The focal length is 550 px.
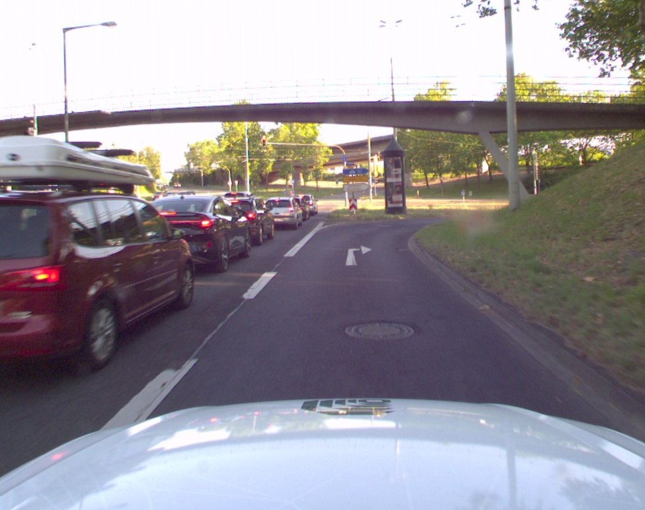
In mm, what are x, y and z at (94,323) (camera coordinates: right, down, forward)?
(-2040, 587, 5065)

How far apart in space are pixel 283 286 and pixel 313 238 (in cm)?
1032

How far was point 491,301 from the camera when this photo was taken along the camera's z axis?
714 cm

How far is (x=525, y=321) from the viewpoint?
5.80m

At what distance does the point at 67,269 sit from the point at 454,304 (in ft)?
15.5

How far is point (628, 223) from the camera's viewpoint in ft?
34.3

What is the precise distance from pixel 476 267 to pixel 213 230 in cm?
506

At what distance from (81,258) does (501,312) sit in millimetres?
4675

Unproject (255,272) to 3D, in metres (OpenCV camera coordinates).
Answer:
(-1.27, 0.30, 10.54)

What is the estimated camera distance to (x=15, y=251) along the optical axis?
443 centimetres

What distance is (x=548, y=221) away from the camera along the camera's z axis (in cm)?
1371

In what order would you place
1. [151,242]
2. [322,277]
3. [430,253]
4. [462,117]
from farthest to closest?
1. [462,117]
2. [430,253]
3. [322,277]
4. [151,242]

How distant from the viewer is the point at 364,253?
14008mm

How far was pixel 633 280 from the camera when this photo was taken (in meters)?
7.24

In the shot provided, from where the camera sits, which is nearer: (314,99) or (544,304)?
(544,304)

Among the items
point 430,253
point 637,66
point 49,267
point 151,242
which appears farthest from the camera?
point 637,66

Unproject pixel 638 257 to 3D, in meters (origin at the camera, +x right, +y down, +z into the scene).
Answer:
(4.80, 0.03, 8.24)

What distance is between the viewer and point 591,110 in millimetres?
25546

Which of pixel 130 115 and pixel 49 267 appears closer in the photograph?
pixel 49 267

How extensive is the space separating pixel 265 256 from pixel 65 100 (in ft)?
86.2

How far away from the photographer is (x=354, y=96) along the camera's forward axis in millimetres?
27910

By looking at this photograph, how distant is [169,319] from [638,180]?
11.8m

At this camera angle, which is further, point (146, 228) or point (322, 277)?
point (322, 277)
